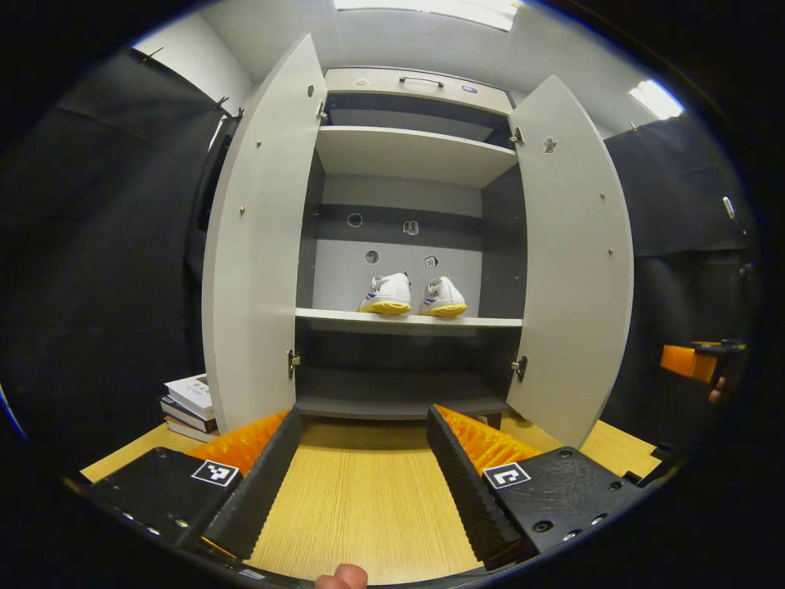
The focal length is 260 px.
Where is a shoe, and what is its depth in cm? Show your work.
Location: (385, 299)
Edge pixels: (367, 293), (410, 293)
Size in pixels = 410 - 367 = 43 px
Actual size ≈ 7.5 cm
Distance from the camera = focal length × actual size / size in pixels = 260 × 7.5 / 43 = 45.3 cm
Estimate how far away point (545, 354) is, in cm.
40.6
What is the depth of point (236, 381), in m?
0.26
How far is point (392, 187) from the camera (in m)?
0.71
